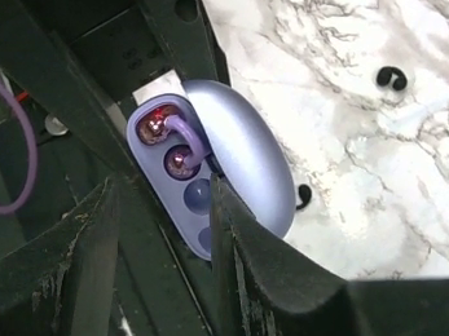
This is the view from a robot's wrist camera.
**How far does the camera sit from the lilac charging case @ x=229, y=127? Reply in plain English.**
The lilac charging case sits about 158 mm away.

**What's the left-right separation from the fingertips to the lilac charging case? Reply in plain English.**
That's 21 mm right.

